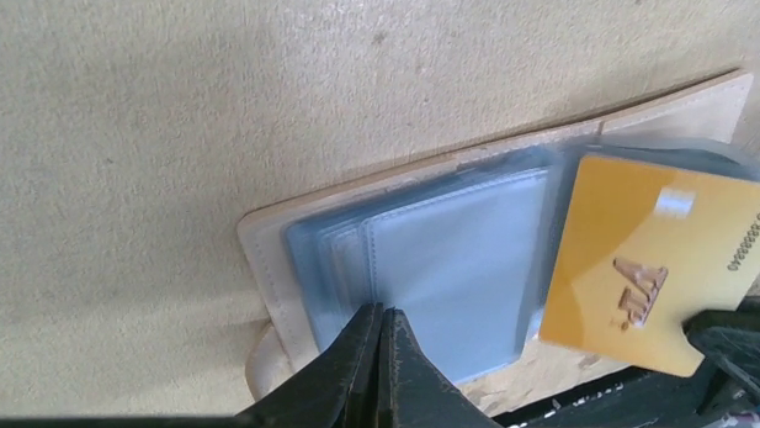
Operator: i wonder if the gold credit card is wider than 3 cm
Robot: yes
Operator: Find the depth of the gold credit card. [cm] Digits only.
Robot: 15.2
